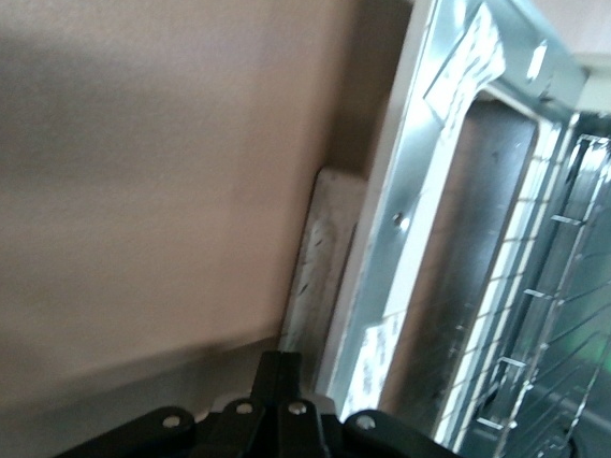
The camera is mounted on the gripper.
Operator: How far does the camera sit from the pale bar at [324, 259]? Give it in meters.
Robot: Maybe 0.154 m.
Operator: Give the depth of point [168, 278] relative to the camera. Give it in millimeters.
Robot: Point [168, 278] sits about 124 mm away.
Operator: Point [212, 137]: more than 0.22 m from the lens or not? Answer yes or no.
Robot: No
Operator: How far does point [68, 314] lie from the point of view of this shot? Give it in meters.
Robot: 0.106 m from the camera.
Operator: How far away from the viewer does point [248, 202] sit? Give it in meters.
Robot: Around 0.137 m.
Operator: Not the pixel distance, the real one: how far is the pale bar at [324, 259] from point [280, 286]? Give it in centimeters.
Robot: That's roughly 2.2 cm.
